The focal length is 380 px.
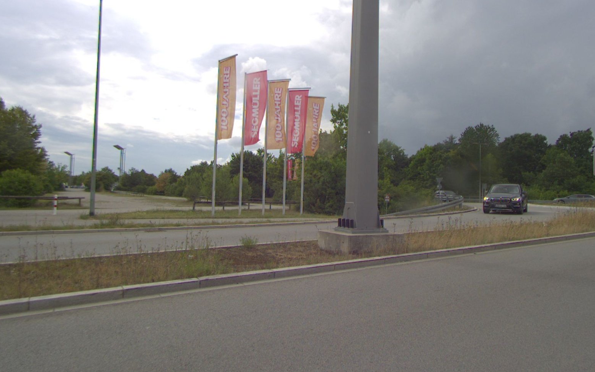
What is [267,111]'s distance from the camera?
22875mm

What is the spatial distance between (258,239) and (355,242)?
207 cm

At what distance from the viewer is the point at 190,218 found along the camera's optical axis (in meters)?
12.8

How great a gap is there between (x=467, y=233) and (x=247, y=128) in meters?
14.2

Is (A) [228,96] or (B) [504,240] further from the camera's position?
(A) [228,96]

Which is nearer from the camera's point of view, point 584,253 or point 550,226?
point 584,253

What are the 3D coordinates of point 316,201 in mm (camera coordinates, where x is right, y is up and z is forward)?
(1455, -1199, 30206)

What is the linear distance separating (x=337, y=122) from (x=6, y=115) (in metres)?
28.9

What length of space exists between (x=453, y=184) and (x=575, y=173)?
18.0m

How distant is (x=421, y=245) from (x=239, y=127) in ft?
50.6

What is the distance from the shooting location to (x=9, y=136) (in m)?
31.6

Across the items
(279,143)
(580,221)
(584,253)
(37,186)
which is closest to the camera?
(584,253)

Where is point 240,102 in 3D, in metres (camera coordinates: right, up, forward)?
(-3.26, 4.58, 21.32)

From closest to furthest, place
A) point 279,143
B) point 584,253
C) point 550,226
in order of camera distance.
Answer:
point 584,253 → point 550,226 → point 279,143

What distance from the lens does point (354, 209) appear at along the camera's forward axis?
7825 mm

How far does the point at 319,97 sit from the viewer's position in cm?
2578

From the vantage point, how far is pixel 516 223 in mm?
11671

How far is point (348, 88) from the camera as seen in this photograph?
7970mm

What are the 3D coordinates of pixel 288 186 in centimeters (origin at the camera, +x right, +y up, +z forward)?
(-138, -2, 5942)

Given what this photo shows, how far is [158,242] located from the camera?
27.4 feet

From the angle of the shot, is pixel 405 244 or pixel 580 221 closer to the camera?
pixel 405 244

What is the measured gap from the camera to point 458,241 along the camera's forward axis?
27.2 ft

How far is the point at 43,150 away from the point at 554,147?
239 ft
